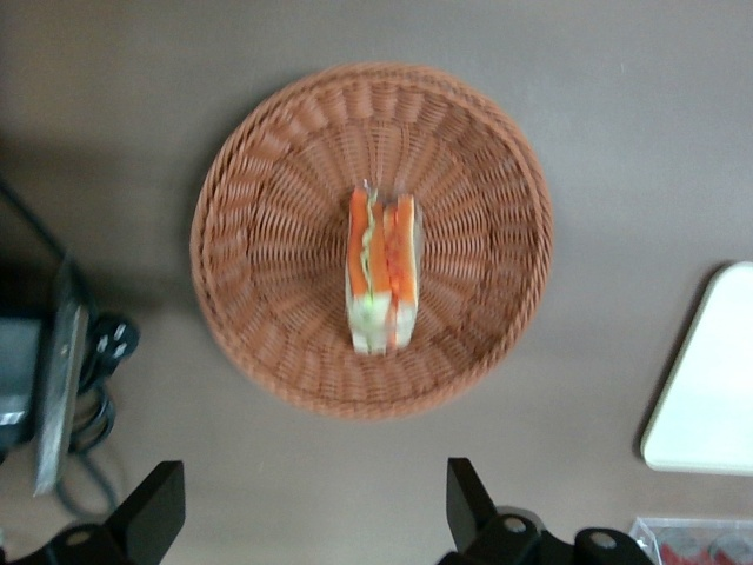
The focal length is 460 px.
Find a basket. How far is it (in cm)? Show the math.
Position in the image: (246, 211)
Edges: (193, 224), (551, 257)
Size in pixels = sqrt((551 - 193)^2 + (257 - 224)^2) = 360 px
Physical size: about 29.0 cm
Distance from the camera = focal length * physical size / size in pixels = 460 * 29.0 / 360 = 37.1 cm
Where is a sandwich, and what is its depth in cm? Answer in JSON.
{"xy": [384, 270], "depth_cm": 30.9}
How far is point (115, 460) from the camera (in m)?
0.435
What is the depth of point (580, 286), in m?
0.467
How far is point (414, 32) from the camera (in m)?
0.365
